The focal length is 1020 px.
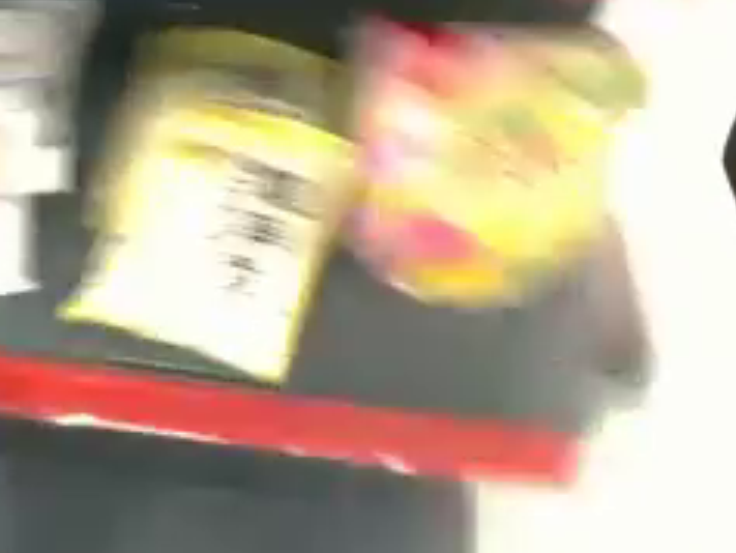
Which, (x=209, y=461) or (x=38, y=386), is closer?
(x=38, y=386)

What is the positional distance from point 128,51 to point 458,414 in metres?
0.368

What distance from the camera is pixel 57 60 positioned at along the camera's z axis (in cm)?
74.0

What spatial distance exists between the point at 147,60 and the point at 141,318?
8.70 inches

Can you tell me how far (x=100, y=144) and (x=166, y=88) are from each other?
0.063 m

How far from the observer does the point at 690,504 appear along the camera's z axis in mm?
1217

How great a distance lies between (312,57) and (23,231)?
25.6cm

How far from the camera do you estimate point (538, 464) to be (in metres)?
0.692

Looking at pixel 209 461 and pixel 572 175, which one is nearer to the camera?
pixel 572 175

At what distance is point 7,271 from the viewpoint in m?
0.649

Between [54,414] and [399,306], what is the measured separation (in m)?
0.239

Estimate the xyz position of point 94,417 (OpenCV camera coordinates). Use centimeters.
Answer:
(-17.7, 9.1, 65.5)

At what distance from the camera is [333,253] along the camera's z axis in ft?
2.360

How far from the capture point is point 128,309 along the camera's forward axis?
2.102ft

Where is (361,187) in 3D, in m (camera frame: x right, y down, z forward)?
(-0.006, -0.056, 0.647)

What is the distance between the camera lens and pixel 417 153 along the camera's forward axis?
0.609 meters

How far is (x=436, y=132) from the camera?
59.5cm

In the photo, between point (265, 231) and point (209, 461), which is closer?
point (265, 231)

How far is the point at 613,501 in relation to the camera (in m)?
1.202

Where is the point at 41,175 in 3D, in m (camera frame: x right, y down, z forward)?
(-0.225, -0.069, 0.680)

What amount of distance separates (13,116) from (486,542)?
0.721 metres
